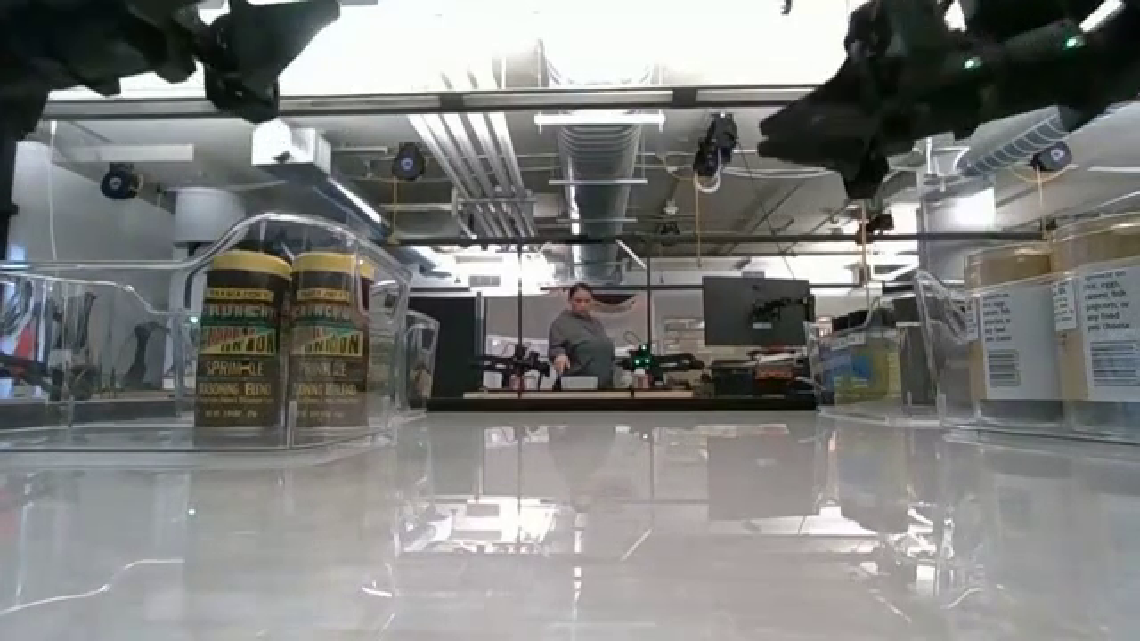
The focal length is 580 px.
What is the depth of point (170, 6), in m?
0.282
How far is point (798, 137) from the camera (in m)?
0.448
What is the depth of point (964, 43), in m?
0.393
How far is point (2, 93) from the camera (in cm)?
32.5
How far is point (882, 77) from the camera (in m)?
0.376
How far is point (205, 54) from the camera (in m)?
0.350
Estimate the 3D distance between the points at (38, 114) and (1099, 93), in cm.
69.5
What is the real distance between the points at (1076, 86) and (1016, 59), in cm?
4.5
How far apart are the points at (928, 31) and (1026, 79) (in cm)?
10.7
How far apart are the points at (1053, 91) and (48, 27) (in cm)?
59.3
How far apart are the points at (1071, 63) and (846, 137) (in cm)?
13.4
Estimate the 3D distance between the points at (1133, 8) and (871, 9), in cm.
16.1
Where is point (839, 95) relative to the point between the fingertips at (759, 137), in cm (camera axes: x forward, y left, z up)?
-3.6, -4.4, 1.9
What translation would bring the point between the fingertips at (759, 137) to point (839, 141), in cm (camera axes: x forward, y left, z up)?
0.3, -6.2, -0.2
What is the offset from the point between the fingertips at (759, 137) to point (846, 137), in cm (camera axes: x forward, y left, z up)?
0.3, -6.7, 0.1
